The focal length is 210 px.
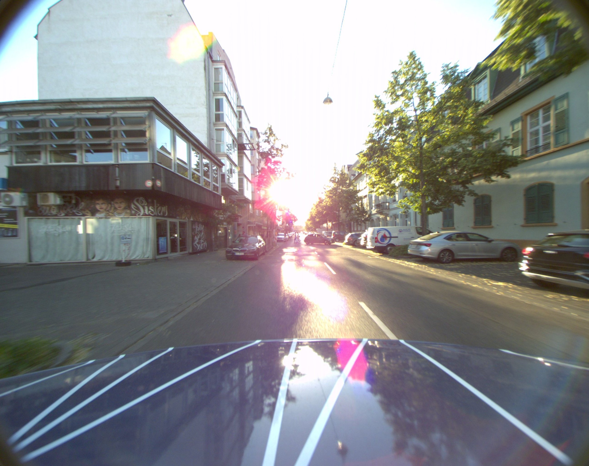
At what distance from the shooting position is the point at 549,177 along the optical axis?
1015 cm

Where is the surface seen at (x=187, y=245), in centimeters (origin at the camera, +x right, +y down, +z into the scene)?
(-726, 68, 1384)

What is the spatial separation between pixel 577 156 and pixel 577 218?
2715 mm

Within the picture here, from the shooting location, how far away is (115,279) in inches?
297

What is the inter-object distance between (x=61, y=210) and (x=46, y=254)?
86.3 inches

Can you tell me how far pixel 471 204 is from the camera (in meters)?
14.7

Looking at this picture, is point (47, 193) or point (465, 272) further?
point (47, 193)

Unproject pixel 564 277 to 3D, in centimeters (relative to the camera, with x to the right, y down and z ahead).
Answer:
(586, 93, 452)

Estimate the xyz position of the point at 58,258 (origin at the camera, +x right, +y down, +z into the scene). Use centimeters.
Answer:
(-1136, 110, 990)

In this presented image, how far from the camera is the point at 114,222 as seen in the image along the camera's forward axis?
10325 mm

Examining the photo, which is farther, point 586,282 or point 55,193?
point 55,193

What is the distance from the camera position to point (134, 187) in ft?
29.3

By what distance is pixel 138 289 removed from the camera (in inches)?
247

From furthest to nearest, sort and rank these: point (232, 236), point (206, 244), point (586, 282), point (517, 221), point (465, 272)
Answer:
point (232, 236) > point (206, 244) > point (517, 221) > point (465, 272) > point (586, 282)

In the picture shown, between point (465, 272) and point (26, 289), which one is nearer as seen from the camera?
point (26, 289)

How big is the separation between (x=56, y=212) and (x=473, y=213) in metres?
24.4

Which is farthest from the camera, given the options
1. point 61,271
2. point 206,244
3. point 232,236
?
point 232,236

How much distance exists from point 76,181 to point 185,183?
13.9ft

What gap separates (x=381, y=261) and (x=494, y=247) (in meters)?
4.84

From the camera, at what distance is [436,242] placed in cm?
953

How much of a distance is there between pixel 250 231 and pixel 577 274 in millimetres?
31735

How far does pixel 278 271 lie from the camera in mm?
9148

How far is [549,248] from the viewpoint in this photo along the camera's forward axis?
4.88 metres
